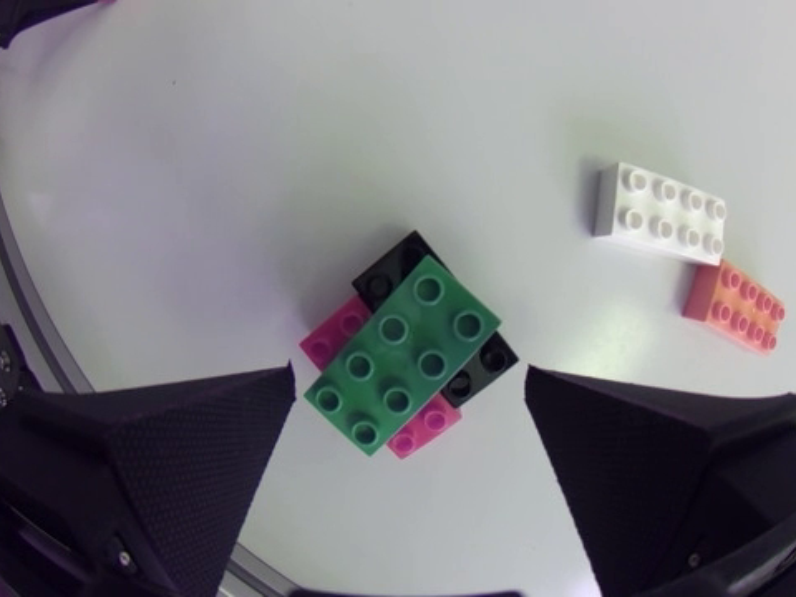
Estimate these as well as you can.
Query: 6.5 centimetres wide hole, the green brick at (431, 325) pass or not
Reply YES or NO.
Result: YES.
Query: what is distance between the small pink brick at (438, 415) and the green brick at (431, 325)
Measure in centimeters. No need to be exact. Say it as you would aloud.
Result: Four centimetres.
Query: Estimate depth: the small pink brick at (438, 415). Measure in centimeters. No need to be exact. Say it as you would aloud.
Result: Fourteen centimetres.
